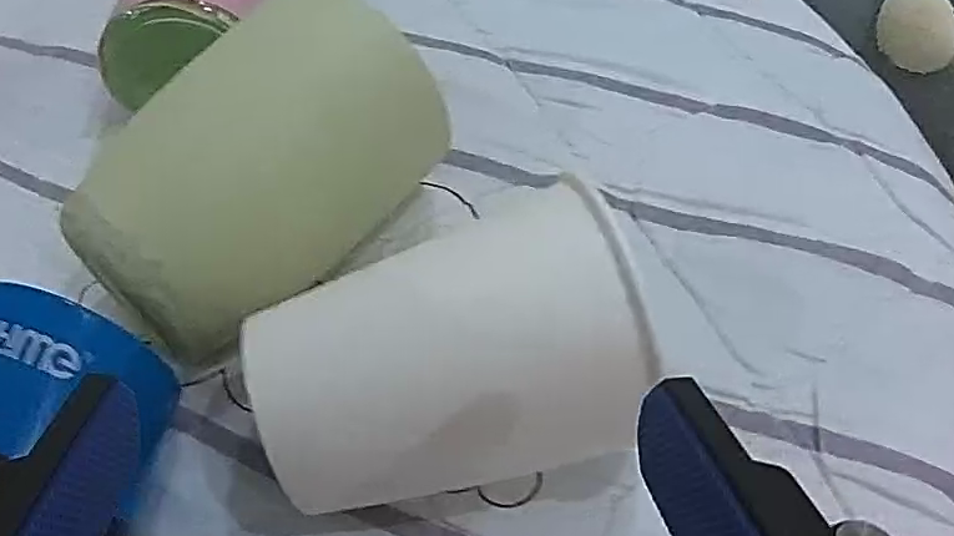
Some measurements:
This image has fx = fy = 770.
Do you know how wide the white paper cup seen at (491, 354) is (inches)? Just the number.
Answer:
2.2
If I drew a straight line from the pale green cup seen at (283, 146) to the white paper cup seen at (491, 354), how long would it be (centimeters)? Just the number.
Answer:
8.2
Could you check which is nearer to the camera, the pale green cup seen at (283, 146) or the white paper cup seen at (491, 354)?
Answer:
white paper cup
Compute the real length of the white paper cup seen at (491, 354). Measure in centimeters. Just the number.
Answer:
8.4
